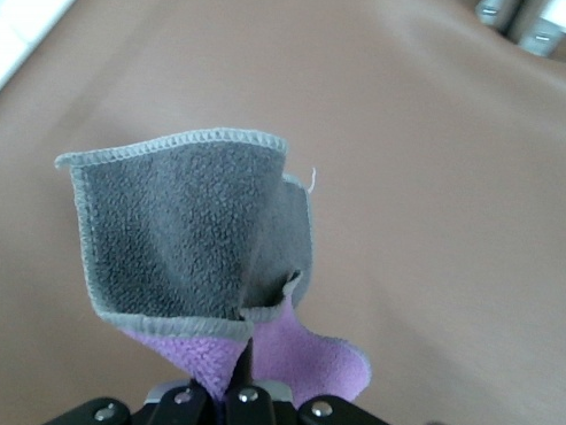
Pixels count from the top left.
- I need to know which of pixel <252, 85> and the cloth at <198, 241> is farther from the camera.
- pixel <252, 85>
